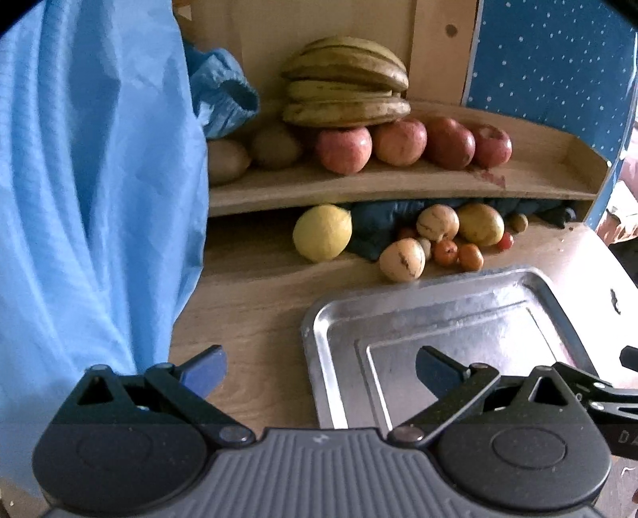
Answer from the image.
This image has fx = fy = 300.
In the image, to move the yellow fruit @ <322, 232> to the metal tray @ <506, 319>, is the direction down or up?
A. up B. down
B.
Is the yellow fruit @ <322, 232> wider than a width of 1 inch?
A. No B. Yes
B.
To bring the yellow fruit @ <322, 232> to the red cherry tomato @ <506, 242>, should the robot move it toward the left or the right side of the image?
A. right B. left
A.
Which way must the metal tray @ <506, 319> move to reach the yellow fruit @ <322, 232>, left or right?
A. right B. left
B.
